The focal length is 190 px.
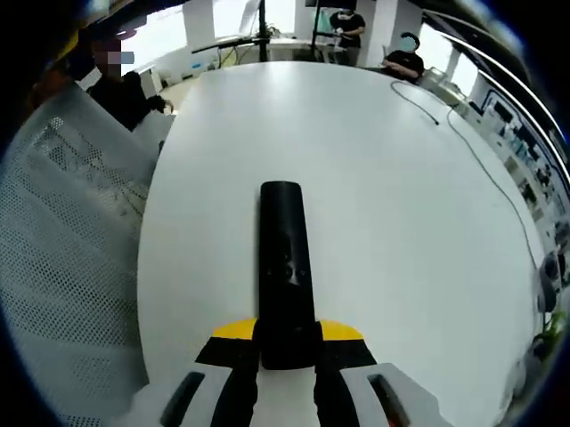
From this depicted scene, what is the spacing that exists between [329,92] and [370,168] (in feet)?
0.855

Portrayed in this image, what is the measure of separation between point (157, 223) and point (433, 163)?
0.398m

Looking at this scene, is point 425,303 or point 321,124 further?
point 321,124

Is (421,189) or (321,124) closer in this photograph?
(421,189)

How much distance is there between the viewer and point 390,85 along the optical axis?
44.9cm

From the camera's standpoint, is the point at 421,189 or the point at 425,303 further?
the point at 421,189

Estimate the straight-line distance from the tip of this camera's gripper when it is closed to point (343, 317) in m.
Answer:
0.035

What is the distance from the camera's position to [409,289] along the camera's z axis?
0.446 ft

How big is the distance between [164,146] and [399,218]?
0.328 m

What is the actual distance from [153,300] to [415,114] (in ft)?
2.005

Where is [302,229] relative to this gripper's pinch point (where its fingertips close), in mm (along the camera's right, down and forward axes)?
(1, -55, 13)

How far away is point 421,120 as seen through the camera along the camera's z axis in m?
0.316

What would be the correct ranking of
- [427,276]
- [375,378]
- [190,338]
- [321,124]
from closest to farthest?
[375,378]
[190,338]
[427,276]
[321,124]

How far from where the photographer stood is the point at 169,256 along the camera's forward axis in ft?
0.475

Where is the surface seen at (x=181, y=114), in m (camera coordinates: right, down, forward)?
(-0.201, -0.222, 0.272)

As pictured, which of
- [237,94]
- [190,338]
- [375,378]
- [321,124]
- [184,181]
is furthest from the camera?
[237,94]

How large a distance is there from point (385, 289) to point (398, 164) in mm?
176

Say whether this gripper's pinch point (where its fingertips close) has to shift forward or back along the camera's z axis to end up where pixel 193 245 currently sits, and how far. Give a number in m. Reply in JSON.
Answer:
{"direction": "forward", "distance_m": 0.024}

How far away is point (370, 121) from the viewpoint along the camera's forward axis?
0.269 meters

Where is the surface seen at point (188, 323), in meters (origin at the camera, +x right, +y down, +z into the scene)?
(-0.076, 0.074, 0.120)

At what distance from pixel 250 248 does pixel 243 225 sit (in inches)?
0.91

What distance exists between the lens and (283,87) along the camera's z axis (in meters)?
0.327

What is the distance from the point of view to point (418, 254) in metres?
0.152

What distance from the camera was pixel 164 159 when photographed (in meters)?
0.206

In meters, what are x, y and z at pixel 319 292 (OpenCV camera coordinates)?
(0.026, 0.049, 0.137)

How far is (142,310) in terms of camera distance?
0.390 feet

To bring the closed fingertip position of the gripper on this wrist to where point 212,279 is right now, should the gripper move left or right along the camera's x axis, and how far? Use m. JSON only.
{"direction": "left", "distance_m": 0.070}
